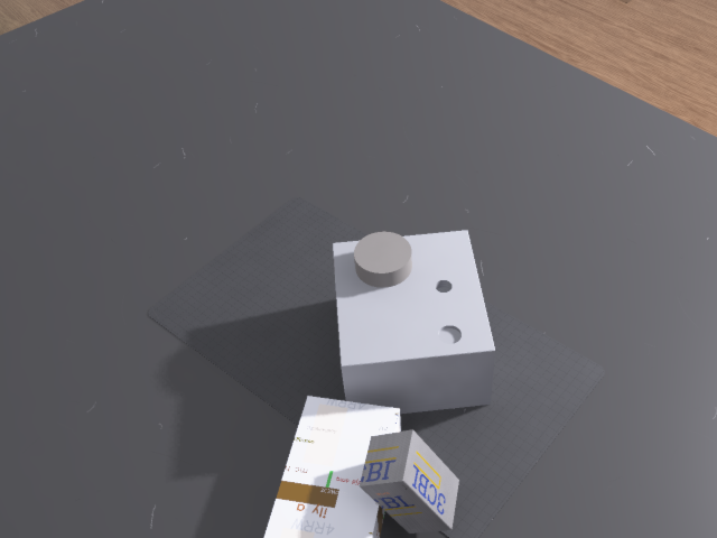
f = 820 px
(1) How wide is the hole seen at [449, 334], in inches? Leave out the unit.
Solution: 0.8
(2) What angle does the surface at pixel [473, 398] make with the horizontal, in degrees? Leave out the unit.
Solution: 90
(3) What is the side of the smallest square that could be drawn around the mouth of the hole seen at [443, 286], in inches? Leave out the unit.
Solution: 0.6
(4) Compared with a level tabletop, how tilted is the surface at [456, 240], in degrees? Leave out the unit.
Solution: 0
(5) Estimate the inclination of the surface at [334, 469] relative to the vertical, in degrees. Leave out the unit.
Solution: 90
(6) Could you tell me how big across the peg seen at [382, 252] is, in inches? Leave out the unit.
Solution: 2.0
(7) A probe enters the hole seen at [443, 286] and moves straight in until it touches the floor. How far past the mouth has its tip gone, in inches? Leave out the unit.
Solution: 0.4
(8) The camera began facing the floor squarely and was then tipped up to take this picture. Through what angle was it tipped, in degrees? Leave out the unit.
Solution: 43
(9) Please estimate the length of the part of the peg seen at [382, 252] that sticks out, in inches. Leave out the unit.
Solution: 0.7
